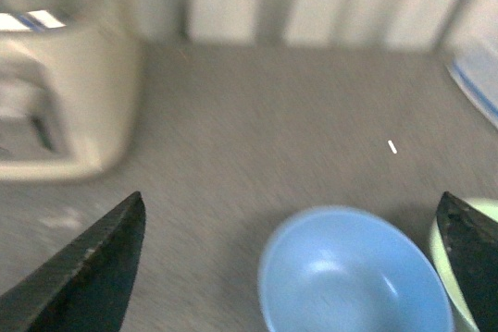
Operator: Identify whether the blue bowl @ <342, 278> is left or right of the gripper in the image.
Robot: Right, judging by the image.
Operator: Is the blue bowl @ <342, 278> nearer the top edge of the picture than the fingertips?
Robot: No.
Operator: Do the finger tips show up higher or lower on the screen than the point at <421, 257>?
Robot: In the image, the finger tips appear higher than the point at <421, 257>.
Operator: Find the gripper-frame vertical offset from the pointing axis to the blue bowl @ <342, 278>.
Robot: Move the gripper 225mm down.
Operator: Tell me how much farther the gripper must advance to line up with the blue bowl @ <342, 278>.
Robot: Around 149mm forward.
